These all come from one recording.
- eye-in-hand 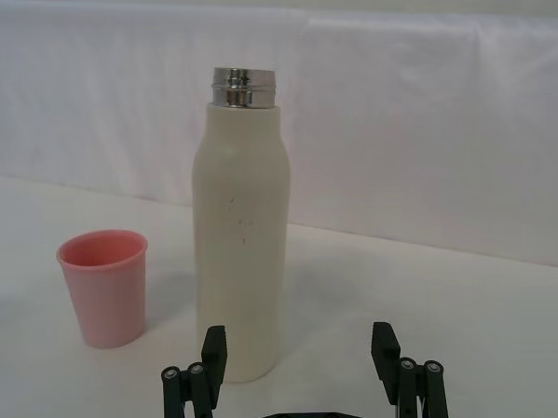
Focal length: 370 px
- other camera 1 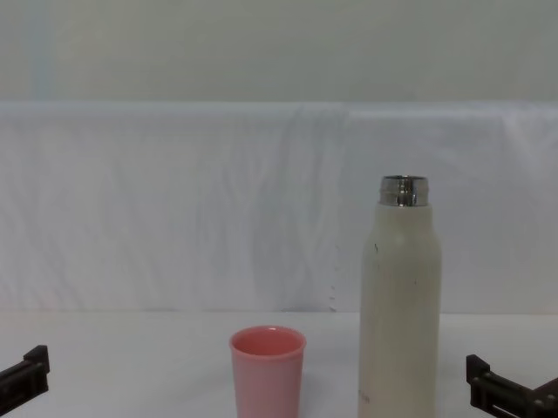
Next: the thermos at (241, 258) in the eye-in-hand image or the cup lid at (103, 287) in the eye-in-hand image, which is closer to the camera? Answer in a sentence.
In the depth comparison of the thermos at (241, 258) in the eye-in-hand image and the cup lid at (103, 287) in the eye-in-hand image, the closer one is the thermos.
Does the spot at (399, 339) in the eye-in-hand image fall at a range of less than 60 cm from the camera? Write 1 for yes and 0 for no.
1
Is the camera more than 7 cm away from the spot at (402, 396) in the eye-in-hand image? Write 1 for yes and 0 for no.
1
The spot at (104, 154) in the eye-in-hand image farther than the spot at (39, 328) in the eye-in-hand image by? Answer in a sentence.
Seen from the camera, the spot at (104, 154) in the eye-in-hand image lies further off than the spot at (39, 328) in the eye-in-hand image by about 29 cm.
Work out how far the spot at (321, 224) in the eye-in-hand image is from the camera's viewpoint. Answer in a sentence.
The range from the camera to the spot at (321, 224) in the eye-in-hand image is 56 cm.
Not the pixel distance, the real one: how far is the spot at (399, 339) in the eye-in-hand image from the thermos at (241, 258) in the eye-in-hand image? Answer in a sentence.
The real-world distance between the spot at (399, 339) in the eye-in-hand image and the thermos at (241, 258) in the eye-in-hand image is approximately 19 cm.
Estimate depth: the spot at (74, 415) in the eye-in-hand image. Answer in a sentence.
The range from the camera to the spot at (74, 415) in the eye-in-hand image is 25 cm.
